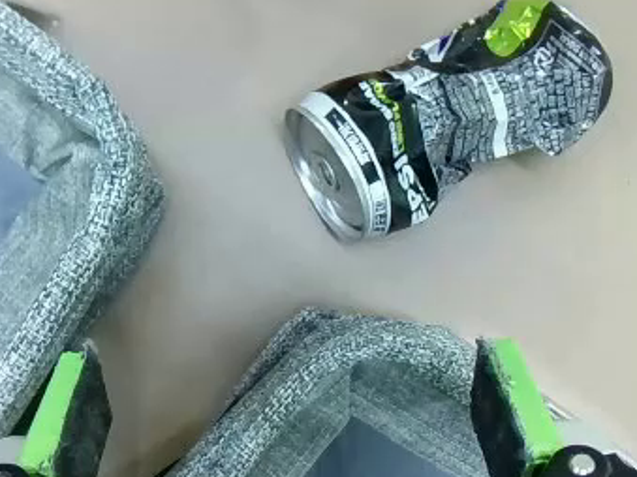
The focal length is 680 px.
Prompt: Which is nearer in depth, the surface at [371, 256] or the dark can located at [450, 115]? Reply in plain English.
Response: The dark can located at [450, 115], it seems.

Prompt: Please estimate how far the dark can located at [450, 115] lies from the surface at [371, 256]. A rough figure will do. Reply in plain English.
Response: Looks like 7 centimeters.

Prompt: Please report the distance between the lens and the surface at [611, 329]. A rough figure will do. Reply in plain English.
Response: Around 29 centimeters.

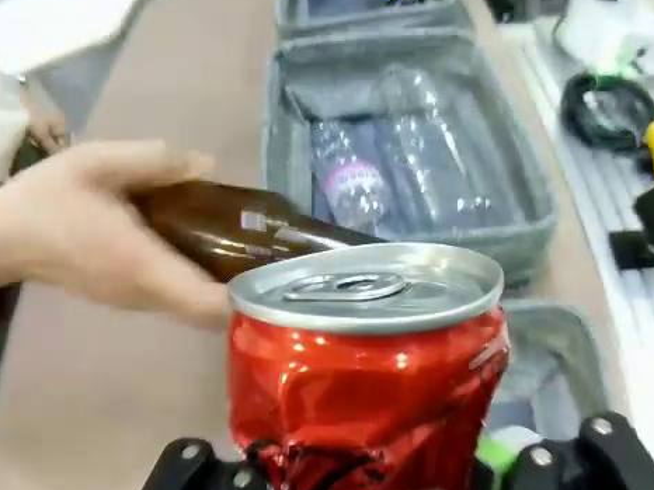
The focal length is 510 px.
Prompt: Which is nearer in depth, the red can located at [366, 407] or the surface at [623, 221]? Reply in plain English.
Response: The red can located at [366, 407], it seems.

Prompt: Please estimate how far the red can located at [366, 407] lies from the surface at [83, 466]. A rough figure will do. Reply in plain English.
Response: Looks like 39 centimeters.

Prompt: Please report the distance between the lens and the surface at [83, 466]. A rough figure will do. Reply in plain English.
Response: Around 38 centimeters.

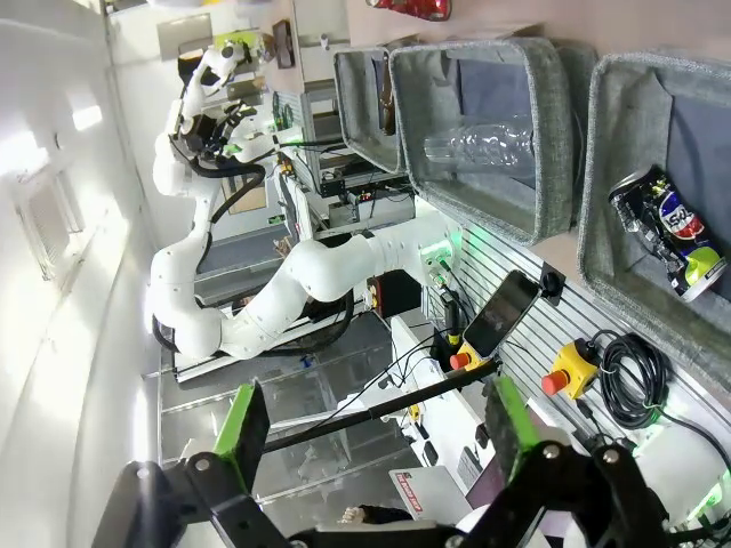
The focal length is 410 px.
Prompt: Which is nearer in depth, the surface at [307, 48] or the dark can located at [668, 234]? Reply in plain English.
Response: The dark can located at [668, 234], it seems.

Prompt: Please estimate how far the surface at [559, 367] lies from the surface at [379, 344]. A rough figure will do. Reply in plain English.
Response: Looks like 340 centimeters.

Prompt: Please report the distance between the lens and the surface at [559, 367]. A rough figure will do. Reply in plain English.
Response: Around 66 centimeters.

